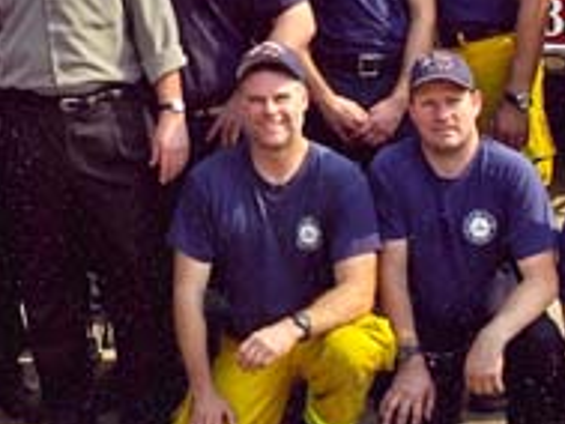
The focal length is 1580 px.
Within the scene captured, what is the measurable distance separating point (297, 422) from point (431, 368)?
0.43m

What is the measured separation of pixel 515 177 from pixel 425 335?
517 mm

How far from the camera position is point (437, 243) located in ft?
14.6

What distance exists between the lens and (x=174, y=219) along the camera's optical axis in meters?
4.43

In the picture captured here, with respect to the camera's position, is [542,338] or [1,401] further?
[1,401]

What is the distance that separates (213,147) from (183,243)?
0.59 meters

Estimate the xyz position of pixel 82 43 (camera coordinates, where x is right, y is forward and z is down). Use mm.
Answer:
(-558, 4378, -472)

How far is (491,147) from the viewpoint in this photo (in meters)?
4.47

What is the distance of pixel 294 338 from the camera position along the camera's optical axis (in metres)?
4.28

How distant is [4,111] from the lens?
4.58 m

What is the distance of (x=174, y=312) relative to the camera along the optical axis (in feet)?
14.6

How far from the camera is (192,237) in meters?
4.38

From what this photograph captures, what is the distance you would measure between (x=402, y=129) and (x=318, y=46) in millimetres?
366

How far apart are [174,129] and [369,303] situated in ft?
2.39

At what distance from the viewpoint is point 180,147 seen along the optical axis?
4512mm

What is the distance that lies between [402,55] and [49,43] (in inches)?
45.3

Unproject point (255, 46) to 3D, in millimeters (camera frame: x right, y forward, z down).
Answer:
(-80, 4624, -484)

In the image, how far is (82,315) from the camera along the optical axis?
4708 millimetres

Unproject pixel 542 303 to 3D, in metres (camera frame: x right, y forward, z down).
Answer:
(0.68, 4.30, 0.24)
